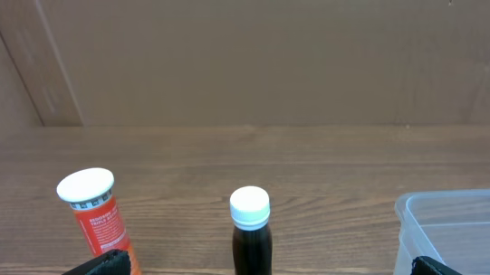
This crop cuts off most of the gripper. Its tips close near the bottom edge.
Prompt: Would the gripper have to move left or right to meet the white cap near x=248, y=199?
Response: Left

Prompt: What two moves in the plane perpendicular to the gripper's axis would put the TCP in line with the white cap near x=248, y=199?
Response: Left by 1.5 centimetres and down by 4.7 centimetres

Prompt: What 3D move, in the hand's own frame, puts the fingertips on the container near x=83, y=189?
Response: Left by 12.2 centimetres, down by 2.9 centimetres and forward by 9.5 centimetres

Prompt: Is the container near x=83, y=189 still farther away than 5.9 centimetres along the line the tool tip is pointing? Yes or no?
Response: Yes

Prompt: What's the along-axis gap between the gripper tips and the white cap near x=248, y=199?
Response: 11.2 centimetres

